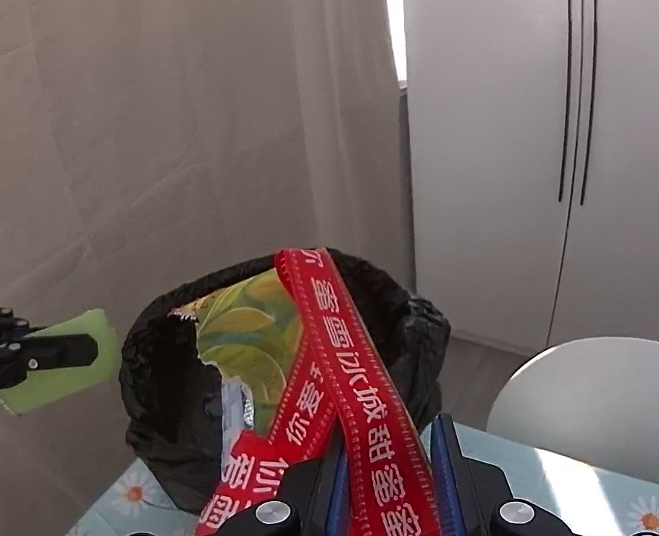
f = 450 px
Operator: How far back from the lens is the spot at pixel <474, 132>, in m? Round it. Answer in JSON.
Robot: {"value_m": 1.17}
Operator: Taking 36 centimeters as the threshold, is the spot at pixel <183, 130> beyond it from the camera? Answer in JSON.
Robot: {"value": true}
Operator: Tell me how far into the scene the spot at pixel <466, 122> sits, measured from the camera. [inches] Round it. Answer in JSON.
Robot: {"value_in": 46}
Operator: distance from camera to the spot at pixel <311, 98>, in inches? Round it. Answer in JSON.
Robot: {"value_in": 36}
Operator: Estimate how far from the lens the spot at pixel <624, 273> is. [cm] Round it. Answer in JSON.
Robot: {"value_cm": 108}
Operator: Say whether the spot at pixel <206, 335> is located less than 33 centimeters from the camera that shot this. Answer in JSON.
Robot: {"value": true}
